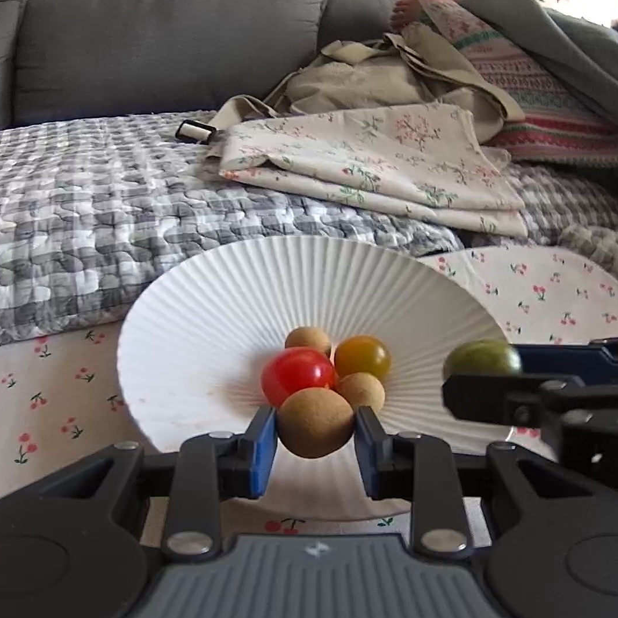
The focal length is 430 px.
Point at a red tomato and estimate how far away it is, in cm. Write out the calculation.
Pixel: (294, 370)
Edge pixels: (261, 386), (328, 359)
Size in the image = sqrt((328 - 261)^2 + (386 - 359)^2) = 72 px
Physical size: about 3.7 cm
Distance = focal length * physical size / size in the image = 430 * 3.7 / 72 = 22.1 cm
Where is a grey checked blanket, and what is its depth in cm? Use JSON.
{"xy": [17, 234], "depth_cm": 25.7}
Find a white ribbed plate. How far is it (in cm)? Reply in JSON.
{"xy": [198, 339], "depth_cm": 24.1}
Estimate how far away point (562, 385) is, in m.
0.111
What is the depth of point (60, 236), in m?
0.268
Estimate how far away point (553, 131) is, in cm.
50.5
